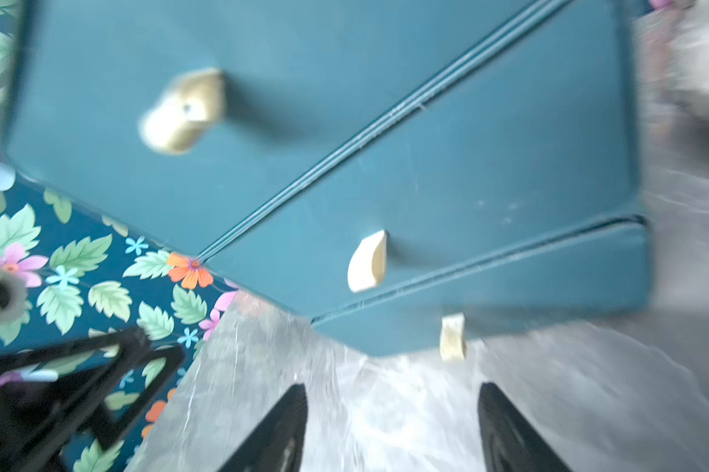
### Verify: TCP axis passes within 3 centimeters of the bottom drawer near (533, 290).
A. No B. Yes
A

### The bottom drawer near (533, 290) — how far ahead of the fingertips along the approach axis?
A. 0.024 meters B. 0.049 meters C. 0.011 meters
B

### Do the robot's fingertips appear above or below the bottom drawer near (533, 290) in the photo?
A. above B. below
B

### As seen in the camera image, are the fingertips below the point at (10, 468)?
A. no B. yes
A

